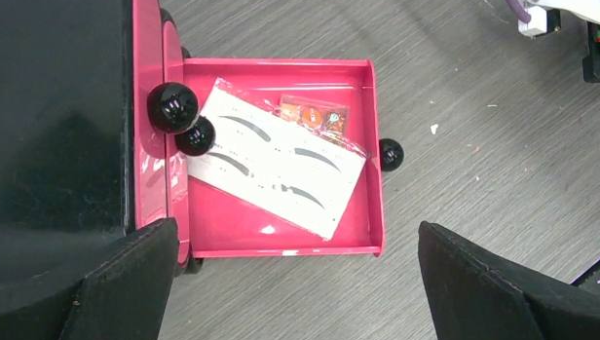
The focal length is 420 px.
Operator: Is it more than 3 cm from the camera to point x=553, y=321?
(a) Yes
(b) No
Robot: (a) Yes
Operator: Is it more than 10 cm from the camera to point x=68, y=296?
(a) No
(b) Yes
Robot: (a) No
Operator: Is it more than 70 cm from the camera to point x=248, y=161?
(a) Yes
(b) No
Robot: (b) No
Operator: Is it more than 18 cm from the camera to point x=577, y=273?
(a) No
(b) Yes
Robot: (b) Yes
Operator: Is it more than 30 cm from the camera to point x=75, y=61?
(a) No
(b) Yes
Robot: (a) No
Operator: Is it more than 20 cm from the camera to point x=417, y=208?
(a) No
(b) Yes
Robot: (b) Yes
